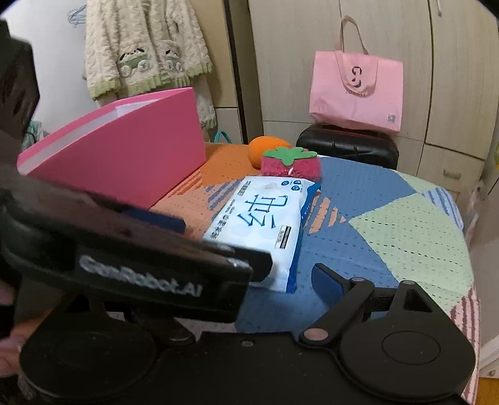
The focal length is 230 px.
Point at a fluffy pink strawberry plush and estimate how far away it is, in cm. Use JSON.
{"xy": [281, 162], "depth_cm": 23.6}
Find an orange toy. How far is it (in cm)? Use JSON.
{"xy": [260, 144], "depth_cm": 27.3}
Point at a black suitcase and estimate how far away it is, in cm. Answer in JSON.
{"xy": [366, 146], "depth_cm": 64.0}
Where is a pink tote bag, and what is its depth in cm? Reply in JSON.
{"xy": [357, 90], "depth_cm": 61.3}
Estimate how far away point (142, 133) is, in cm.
21.8
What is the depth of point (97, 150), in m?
0.175
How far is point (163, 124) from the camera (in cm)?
24.0
